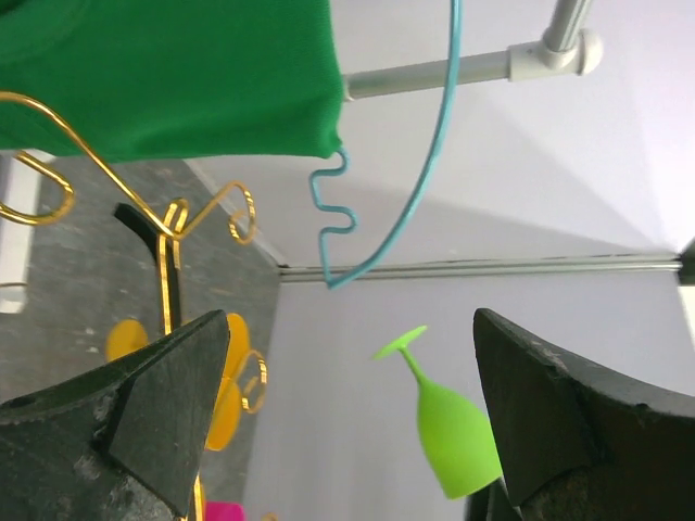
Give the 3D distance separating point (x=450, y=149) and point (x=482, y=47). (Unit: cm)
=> 18.5 cm
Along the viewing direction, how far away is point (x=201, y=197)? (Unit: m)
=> 0.782 m
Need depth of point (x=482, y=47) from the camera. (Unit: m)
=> 0.520 m
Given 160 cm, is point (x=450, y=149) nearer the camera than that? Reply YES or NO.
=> YES
